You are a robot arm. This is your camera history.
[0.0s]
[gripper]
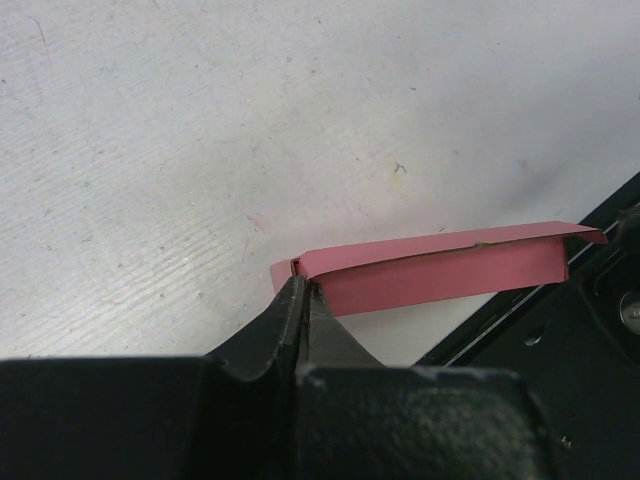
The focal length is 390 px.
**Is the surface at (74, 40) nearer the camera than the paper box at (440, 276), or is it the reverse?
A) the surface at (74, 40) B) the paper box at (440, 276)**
B) the paper box at (440, 276)

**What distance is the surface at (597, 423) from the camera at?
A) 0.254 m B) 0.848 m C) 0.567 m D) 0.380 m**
A) 0.254 m

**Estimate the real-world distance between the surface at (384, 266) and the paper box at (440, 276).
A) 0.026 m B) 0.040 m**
A) 0.026 m

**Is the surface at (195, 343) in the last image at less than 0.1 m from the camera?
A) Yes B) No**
B) No

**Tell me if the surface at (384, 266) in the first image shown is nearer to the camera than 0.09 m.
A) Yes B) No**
B) No

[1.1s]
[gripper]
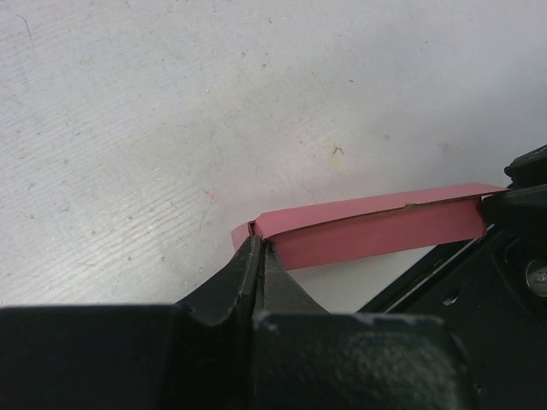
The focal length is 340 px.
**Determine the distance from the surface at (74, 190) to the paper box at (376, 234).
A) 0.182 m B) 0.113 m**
A) 0.182 m

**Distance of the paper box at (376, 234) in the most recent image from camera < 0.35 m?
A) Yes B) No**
A) Yes

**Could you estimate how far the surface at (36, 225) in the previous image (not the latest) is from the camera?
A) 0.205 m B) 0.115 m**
A) 0.205 m

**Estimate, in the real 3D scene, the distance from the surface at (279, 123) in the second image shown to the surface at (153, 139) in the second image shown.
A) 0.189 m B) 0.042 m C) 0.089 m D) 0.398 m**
C) 0.089 m

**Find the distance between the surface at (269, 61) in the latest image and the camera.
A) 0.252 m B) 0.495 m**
A) 0.252 m

